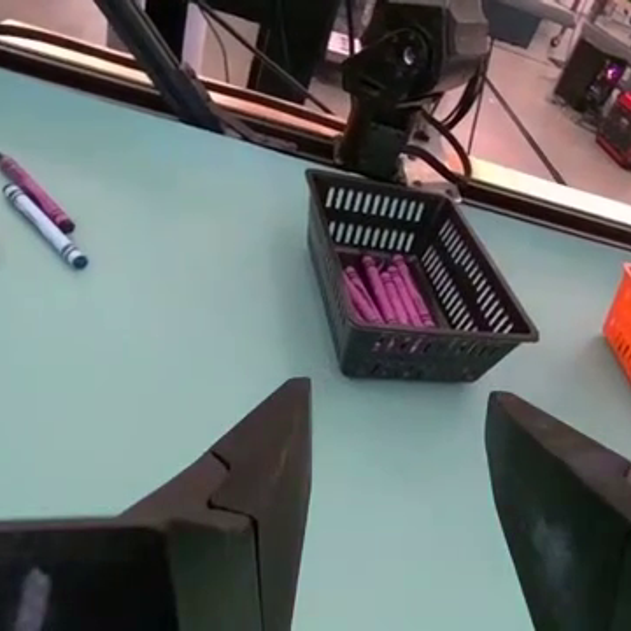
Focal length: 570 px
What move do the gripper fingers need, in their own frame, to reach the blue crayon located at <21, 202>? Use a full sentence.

Relative to the gripper's fingertips, the blue crayon located at <21, 202> is positioned 0.207 metres to the left, 0.003 metres up and 0.237 metres forward.

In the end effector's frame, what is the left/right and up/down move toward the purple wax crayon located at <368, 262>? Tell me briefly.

Shift 0.001 metres to the left and 0.048 metres down.

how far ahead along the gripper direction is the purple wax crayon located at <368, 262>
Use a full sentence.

The forward offset of the purple wax crayon located at <368, 262> from the gripper's fingertips along the approach axis is 0.290 metres.

